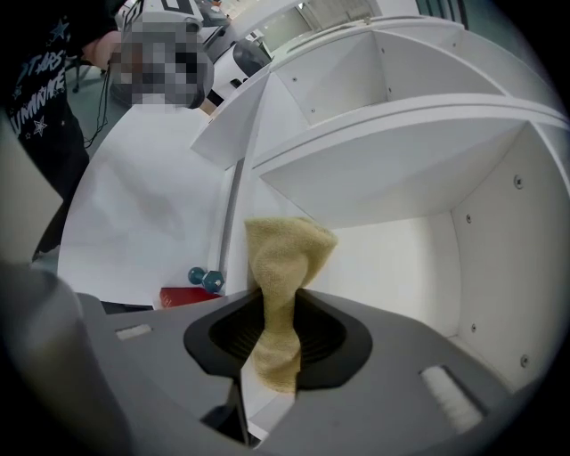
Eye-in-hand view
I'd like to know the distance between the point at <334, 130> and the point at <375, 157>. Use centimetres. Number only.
4.2
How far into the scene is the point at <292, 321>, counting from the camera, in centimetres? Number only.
9.7
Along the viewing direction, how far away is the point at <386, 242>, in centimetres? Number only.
23.9
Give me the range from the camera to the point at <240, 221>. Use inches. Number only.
4.9
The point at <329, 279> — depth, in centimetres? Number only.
28.7
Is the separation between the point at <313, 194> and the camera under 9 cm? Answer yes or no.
No.
